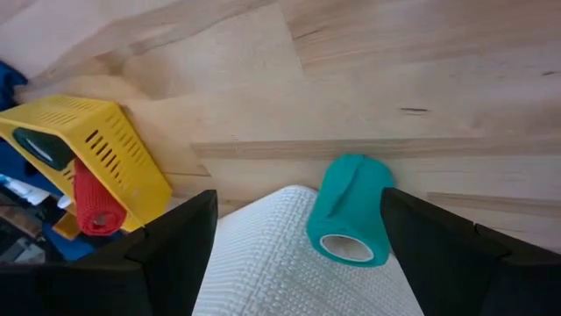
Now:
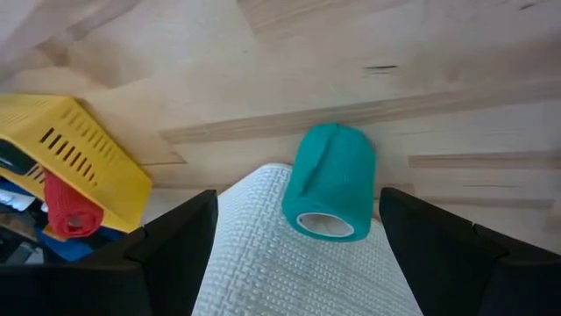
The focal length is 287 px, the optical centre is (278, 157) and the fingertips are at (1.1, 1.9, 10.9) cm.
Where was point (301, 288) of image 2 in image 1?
[316, 307]
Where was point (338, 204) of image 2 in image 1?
[363, 228]
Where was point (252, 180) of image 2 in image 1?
[275, 199]
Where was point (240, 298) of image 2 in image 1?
[261, 309]
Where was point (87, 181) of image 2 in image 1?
[117, 183]
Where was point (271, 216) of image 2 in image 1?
[293, 235]
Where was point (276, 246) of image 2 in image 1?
[296, 264]
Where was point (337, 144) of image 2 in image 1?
[364, 173]
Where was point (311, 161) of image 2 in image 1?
[339, 186]
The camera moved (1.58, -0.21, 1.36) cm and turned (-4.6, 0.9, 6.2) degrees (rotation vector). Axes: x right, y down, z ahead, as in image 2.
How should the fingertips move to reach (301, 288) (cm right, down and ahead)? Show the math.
In image 1: (316, 307)
Lens distortion: small
Without the rotation = (316, 307) rotated by (4.6, -0.9, -6.2) degrees = (324, 274)
Parallax in x = 324 - 301 = 23 px
Pixels from centre = 324 - 278 = 46 px
Depth = (focal length * move right - pixels from centre * move ahead) / parallax = (287 * 1.58 - 46 * 1.36) / 23 = (453.46 - 62.56) / 23 = 390.9 / 23 = 17.0 cm
Right of the camera = (x - centre x) * depth / focal length = (301 - 278) * 17.0 / 287 = 1.4 cm
Down from the camera = (y - centre y) * depth / focal length = (288 - 157) * 17.0 / 287 = 7.8 cm
Offset = (right, down, depth) - fingertips = (1.4, 7.8, 17.0) - (1.1, 1.9, 10.9) = (0.3, 5.9, 6.1) cm
Between the fingers? no
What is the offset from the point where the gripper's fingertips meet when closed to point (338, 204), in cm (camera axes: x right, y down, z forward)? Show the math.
In image 1: (363, 228)
Lens distortion: small
Without the rotation = (363, 228) rotated by (4.6, -0.9, -6.2) degrees = (363, 195)
Parallax in x = 363 - 338 = 25 px
Pixels from centre = 363 - 278 = 85 px
Depth = (focal length * move right - pixels from centre * move ahead) / parallax = (287 * 1.58 - 85 * 1.36) / 25 = (453.46 - 115.6) / 25 = 337.86 / 25 = 13.5 cm
Right of the camera = (x - centre x) * depth / focal length = (338 - 278) * 13.5 / 287 = 2.8 cm
Down from the camera = (y - centre y) * depth / focal length = (204 - 157) * 13.5 / 287 = 2.2 cm
Offset = (right, down, depth) - fingertips = (2.8, 2.2, 13.5) - (1.1, 1.9, 10.9) = (1.7, 0.3, 2.6) cm
Between the fingers? no
